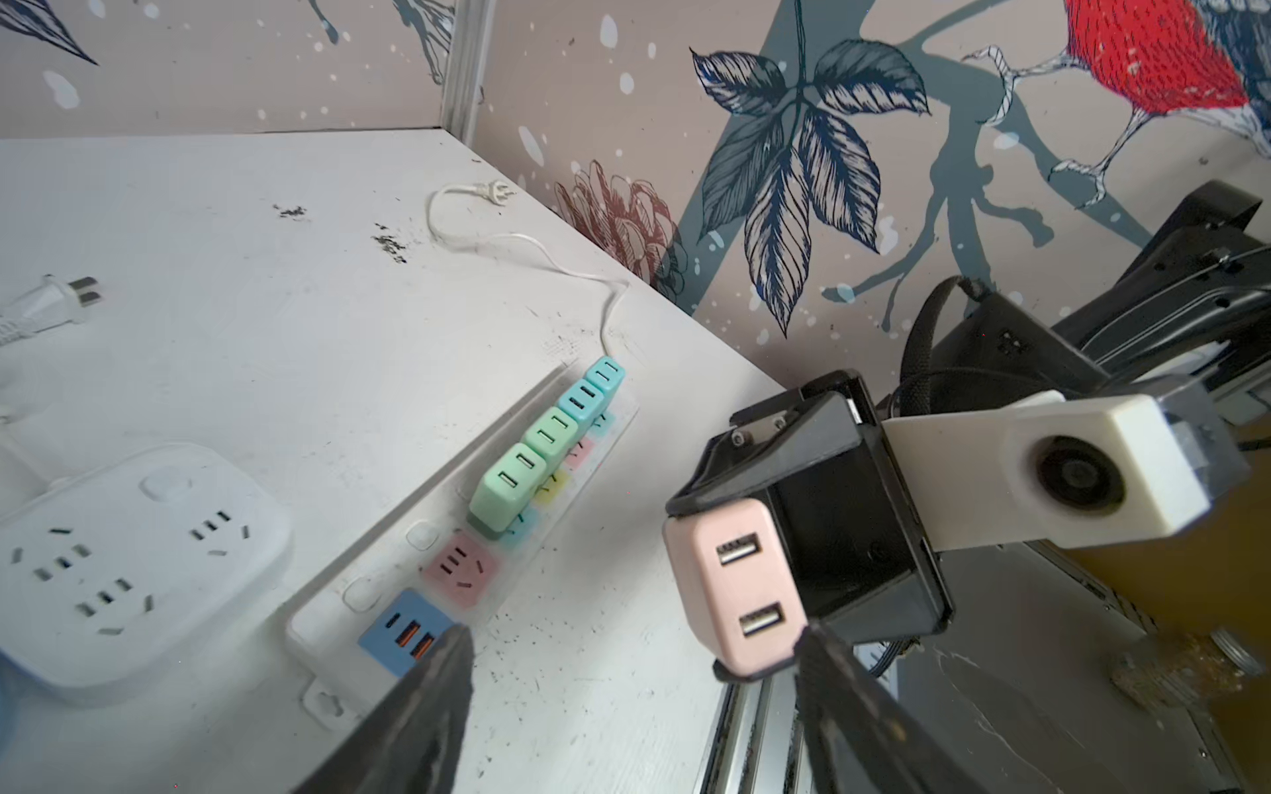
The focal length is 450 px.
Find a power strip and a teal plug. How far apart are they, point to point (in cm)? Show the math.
Power strip: at (139, 550), depth ≈ 21.2 cm
Teal plug: at (514, 478), depth ≈ 27.4 cm
Gap across the image ≈ 16.4 cm
Depth gap = 27.4 - 21.2 = 6.2 cm
Straight-line distance = √(gap across the image² + depth gap²) = √(16.4² + 6.2²) = 17.5 cm
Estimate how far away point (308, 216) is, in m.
0.462
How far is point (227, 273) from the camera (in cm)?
37.3
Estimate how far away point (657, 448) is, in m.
0.456
